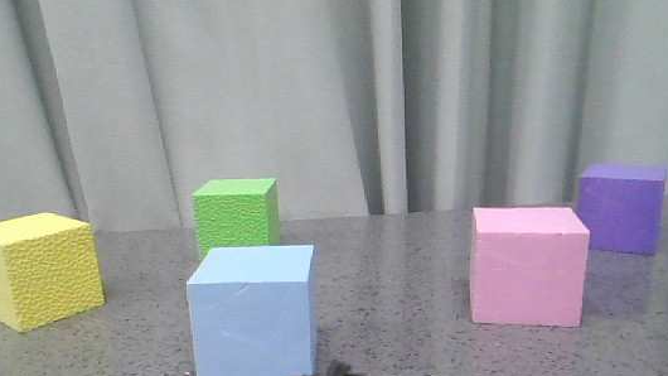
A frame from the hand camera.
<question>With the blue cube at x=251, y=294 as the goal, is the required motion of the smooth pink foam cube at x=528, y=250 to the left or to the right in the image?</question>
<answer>Left</answer>
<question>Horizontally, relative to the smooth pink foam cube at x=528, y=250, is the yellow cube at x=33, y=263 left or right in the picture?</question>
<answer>Left</answer>
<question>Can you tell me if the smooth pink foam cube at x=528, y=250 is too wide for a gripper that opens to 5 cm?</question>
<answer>Yes</answer>
